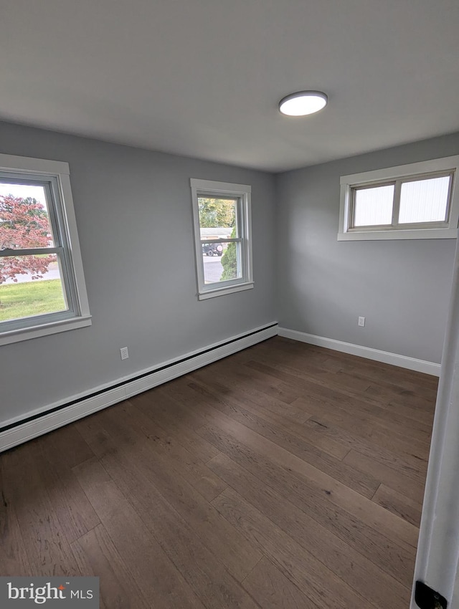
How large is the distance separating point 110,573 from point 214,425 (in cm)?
116

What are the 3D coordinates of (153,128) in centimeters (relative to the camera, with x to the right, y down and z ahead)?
(-59, -135, 215)

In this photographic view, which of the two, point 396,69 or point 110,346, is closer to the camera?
point 396,69

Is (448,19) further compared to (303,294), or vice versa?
(303,294)

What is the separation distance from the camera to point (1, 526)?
1571 mm

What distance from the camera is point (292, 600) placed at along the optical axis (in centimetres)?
122

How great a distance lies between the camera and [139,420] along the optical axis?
2463mm

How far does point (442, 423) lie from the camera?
16.8 inches

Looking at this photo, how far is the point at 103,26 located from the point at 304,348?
3.61 m

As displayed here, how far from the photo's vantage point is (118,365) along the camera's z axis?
9.04ft

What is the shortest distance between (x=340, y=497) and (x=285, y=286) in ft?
9.56

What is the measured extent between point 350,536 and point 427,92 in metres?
2.60

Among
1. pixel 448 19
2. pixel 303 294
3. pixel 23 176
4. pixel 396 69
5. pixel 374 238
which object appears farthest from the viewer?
pixel 303 294

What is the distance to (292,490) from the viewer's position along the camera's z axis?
174 centimetres

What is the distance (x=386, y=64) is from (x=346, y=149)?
1.56m

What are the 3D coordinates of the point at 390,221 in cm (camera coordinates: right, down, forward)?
(180, -93, 312)

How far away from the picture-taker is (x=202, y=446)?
2135 mm

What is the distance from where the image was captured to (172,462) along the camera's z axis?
6.53 feet

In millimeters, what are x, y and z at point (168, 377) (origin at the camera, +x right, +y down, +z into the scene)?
(-679, 814, 3102)

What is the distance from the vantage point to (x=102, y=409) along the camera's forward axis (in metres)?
2.64

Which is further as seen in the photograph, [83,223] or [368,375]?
[368,375]

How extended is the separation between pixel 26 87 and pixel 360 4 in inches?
66.4

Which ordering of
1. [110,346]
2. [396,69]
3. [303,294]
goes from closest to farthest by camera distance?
1. [396,69]
2. [110,346]
3. [303,294]
